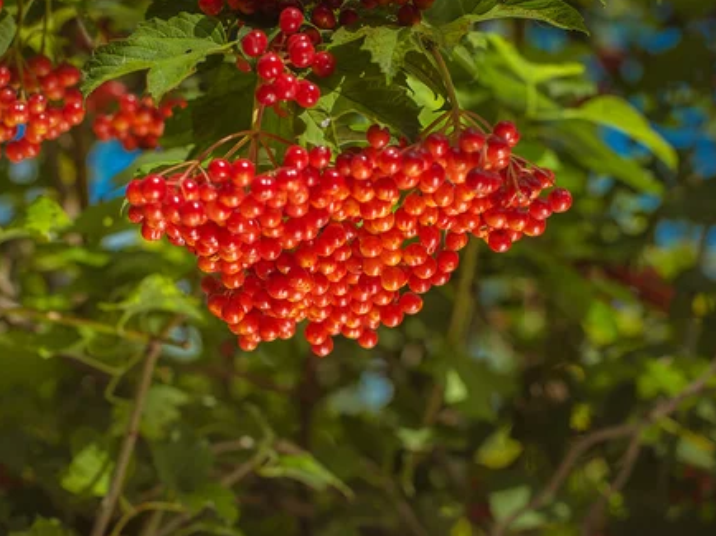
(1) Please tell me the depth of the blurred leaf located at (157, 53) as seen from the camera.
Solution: ~45.6 cm.
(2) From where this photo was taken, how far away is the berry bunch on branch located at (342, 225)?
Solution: ~48.0 cm.
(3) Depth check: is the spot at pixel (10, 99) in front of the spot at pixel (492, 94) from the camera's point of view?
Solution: Yes.
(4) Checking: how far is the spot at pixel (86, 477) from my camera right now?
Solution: ~64.3 cm.
